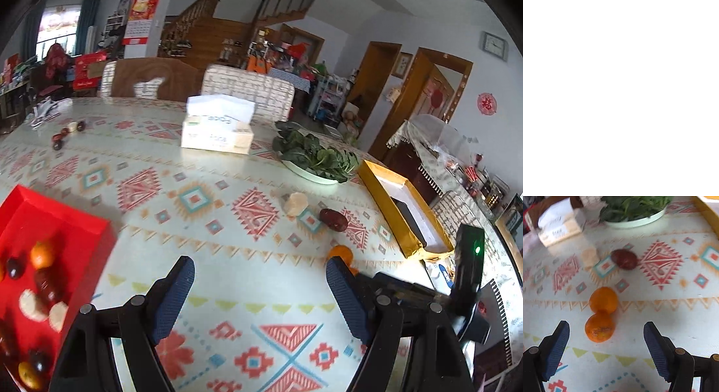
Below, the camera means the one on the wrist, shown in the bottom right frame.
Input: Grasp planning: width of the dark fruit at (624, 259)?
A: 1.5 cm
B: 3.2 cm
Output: B
